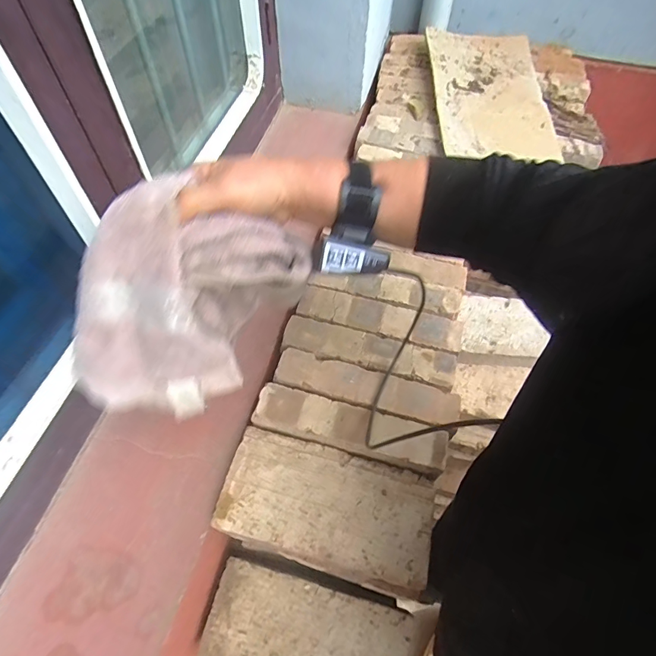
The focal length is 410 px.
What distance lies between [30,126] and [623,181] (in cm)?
44.2

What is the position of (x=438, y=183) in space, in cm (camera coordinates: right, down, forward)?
(9.5, -12.3, 35.0)

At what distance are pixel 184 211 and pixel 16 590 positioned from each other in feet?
1.378

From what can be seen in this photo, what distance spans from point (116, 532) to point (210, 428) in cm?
14.4

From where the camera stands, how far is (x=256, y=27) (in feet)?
2.458

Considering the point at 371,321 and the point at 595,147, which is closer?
the point at 371,321

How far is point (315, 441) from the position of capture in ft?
1.604

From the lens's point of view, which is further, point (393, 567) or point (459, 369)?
point (459, 369)

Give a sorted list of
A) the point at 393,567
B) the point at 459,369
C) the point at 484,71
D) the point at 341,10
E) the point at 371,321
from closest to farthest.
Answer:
the point at 393,567
the point at 371,321
the point at 459,369
the point at 341,10
the point at 484,71

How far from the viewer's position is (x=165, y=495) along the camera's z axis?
468mm

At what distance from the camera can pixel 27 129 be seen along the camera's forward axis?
34.1 cm

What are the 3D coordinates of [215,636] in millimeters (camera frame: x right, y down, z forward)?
(-131, 362, 482)

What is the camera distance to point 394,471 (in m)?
0.479

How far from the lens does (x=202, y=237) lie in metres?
0.327

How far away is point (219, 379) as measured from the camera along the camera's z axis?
0.395 metres

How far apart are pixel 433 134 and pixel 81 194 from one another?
712mm

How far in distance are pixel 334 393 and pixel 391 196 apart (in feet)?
0.830

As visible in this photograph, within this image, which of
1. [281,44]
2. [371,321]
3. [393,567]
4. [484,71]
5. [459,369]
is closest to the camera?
[393,567]

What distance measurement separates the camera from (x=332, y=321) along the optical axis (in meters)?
0.578

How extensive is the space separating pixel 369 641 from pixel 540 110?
3.376ft

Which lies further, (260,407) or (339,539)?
(260,407)

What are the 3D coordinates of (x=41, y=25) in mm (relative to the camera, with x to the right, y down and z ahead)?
(-228, -241, 326)

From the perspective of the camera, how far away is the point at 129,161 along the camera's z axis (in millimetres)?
465
